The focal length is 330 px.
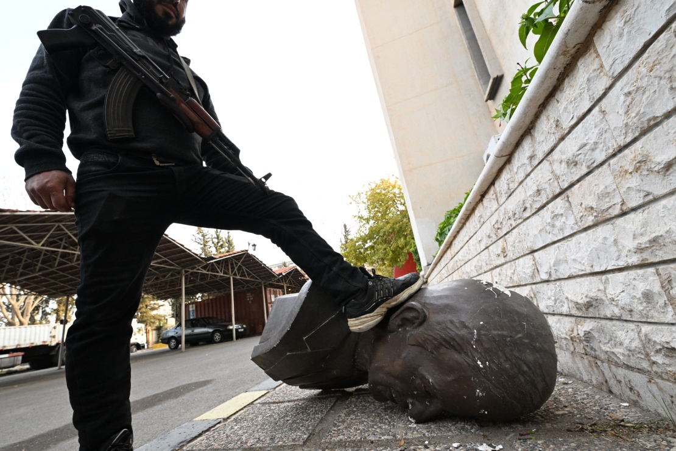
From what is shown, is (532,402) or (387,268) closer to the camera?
(532,402)

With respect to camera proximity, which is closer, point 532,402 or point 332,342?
point 532,402

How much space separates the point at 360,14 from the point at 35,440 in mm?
9729

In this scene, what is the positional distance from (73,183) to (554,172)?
1.91m

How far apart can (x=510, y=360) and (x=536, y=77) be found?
3.38ft

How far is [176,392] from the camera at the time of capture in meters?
3.52

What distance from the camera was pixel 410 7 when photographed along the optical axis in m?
8.00

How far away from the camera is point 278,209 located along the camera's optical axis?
1.49 m

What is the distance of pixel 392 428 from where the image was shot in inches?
49.6

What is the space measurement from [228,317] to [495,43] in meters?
21.3

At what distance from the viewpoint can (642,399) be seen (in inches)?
44.3

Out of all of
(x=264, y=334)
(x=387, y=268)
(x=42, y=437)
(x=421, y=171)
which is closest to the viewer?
(x=264, y=334)

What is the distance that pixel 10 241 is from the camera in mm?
8742

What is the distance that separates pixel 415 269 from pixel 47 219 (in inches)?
472

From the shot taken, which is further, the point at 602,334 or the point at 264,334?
the point at 264,334

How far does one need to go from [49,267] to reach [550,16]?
47.9ft

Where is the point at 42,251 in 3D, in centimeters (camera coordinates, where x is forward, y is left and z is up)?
(1003, 889, -78)

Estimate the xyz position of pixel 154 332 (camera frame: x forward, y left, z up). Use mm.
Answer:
(34625, 19001, -11097)

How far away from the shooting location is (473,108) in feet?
23.4

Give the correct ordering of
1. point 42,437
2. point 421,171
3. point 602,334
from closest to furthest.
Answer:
point 602,334, point 42,437, point 421,171

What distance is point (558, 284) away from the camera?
5.24 feet

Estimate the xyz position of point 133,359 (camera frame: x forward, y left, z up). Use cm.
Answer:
(1170, 717, -469)

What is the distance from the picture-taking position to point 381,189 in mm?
16234
